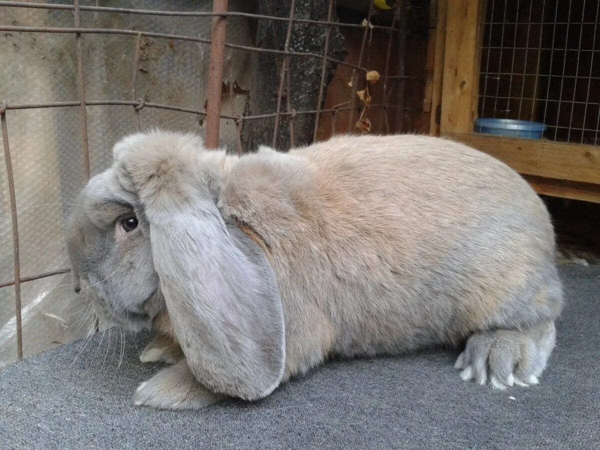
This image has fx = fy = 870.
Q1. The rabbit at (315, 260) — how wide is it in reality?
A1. about 208 mm

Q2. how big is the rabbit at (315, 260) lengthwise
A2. about 452 mm

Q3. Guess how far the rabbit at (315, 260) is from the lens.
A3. about 800 mm

